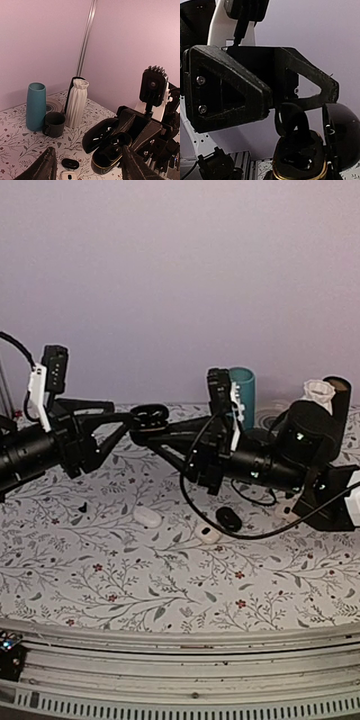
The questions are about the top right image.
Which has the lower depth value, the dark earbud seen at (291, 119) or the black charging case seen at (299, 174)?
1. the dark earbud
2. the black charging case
2
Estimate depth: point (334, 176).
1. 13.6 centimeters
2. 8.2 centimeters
2
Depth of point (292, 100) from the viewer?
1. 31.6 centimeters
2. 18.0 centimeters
2
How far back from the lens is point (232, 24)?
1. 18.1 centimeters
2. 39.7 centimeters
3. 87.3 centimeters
1
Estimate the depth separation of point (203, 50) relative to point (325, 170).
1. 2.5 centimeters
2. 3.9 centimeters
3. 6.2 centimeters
3
